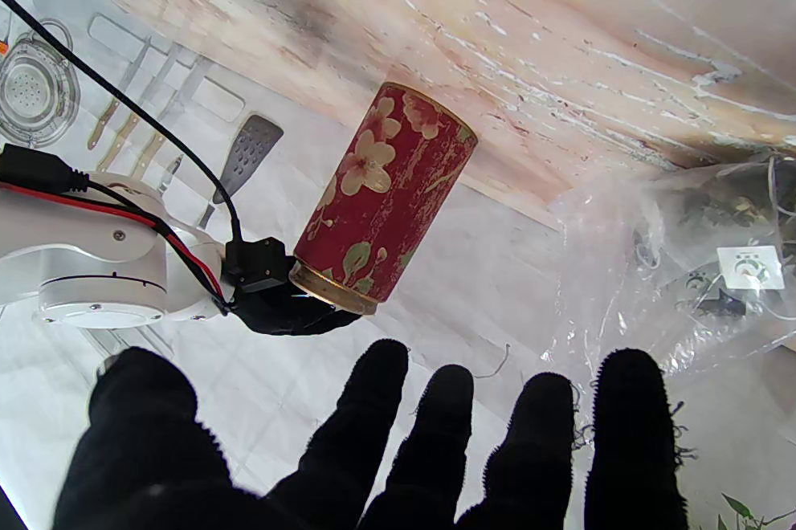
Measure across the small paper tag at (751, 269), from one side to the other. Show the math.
True span: about 1.8 cm
Edge pixels: (751, 246), (751, 289)
Apparent span = 289 - 246 = 43 px
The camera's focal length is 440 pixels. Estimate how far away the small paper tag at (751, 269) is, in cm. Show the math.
Distance from the camera = focal length * true span / apparent span = 440 * 1.8 / 43 = 18.4 cm
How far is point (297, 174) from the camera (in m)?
0.698
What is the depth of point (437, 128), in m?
0.333
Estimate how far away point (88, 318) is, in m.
0.293
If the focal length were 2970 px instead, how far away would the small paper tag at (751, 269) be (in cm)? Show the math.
Distance from the camera = focal length * true span / apparent span = 2970 * 1.8 / 43 = 124.3 cm
